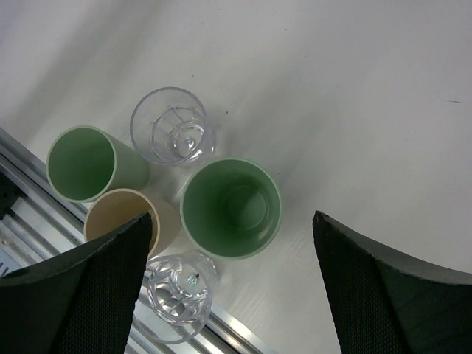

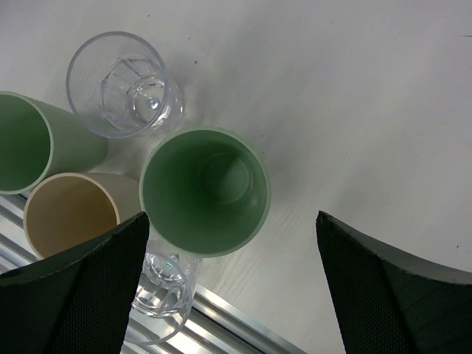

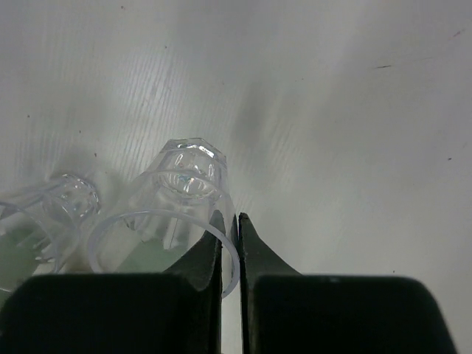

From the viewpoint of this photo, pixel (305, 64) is 0.256 metres away.
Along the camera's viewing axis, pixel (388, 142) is 0.275 metres out.
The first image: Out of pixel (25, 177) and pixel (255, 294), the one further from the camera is pixel (25, 177).
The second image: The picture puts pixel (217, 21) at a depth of 0.302 metres.
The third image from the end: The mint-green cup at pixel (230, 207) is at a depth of 0.366 metres.
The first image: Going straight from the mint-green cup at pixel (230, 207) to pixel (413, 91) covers 0.271 metres.
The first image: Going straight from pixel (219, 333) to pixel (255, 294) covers 0.068 metres.
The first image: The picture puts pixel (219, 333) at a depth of 0.357 metres.
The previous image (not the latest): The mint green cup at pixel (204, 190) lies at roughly 0.312 metres from the camera.
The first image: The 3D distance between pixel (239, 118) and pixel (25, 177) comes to 0.319 metres.
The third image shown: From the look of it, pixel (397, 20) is 0.242 metres from the camera.
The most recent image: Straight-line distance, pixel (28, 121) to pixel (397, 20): 0.353 metres.
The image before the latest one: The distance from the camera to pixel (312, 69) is 0.299 metres.
